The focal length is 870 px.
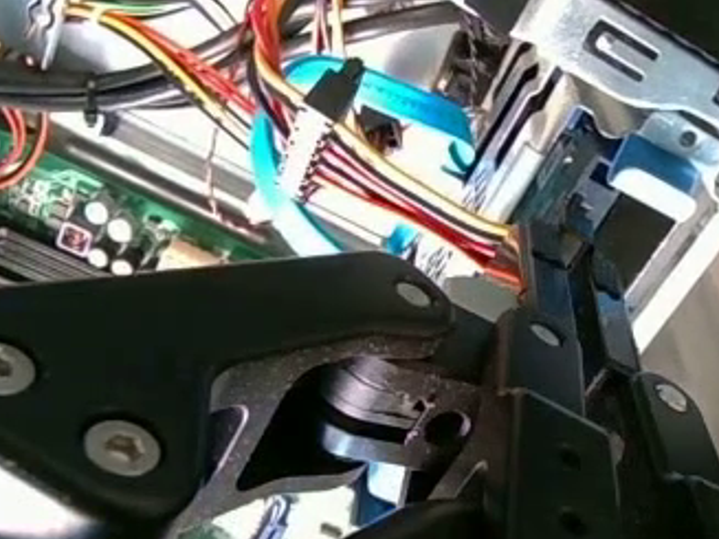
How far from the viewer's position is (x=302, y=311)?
10.1 cm

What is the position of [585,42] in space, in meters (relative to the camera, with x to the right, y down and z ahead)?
(0.037, -0.037, 0.140)

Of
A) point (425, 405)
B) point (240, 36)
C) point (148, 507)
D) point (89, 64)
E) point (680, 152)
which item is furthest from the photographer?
point (89, 64)

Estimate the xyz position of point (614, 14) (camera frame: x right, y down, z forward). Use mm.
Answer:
(40, -41, 137)

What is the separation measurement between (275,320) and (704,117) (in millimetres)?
87

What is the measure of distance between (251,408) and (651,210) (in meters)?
0.102

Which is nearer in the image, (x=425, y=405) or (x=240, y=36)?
(x=425, y=405)

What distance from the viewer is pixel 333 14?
22.8 centimetres

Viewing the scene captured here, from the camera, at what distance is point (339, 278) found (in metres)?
0.111

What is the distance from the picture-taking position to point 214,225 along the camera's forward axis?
1.121 ft

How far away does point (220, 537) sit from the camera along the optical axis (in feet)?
1.334

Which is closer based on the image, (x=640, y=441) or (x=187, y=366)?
(x=187, y=366)

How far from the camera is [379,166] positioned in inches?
6.35

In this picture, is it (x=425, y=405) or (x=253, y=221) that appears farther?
(x=253, y=221)

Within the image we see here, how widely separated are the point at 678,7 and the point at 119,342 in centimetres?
9.7

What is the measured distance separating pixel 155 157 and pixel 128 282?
0.253 metres

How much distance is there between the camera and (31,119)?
0.314 meters

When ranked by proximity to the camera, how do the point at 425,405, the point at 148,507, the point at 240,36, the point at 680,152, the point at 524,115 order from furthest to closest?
the point at 240,36 → the point at 524,115 → the point at 680,152 → the point at 425,405 → the point at 148,507

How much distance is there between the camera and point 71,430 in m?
0.074

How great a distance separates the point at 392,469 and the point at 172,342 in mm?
40

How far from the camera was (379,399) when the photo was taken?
112 millimetres

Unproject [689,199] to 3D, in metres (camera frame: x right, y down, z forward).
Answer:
(0.060, -0.013, 0.154)
